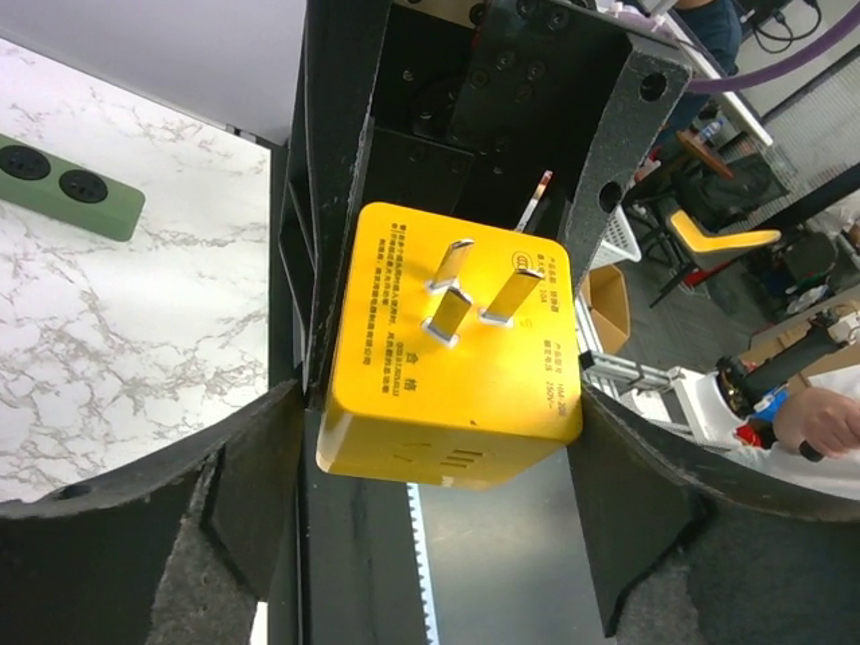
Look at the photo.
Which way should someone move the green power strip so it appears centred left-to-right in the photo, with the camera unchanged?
right

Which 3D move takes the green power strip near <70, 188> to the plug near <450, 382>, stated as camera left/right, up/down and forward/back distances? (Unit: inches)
12.8 inches right / 5.2 inches down / 13.3 inches back

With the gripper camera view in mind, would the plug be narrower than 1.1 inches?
no

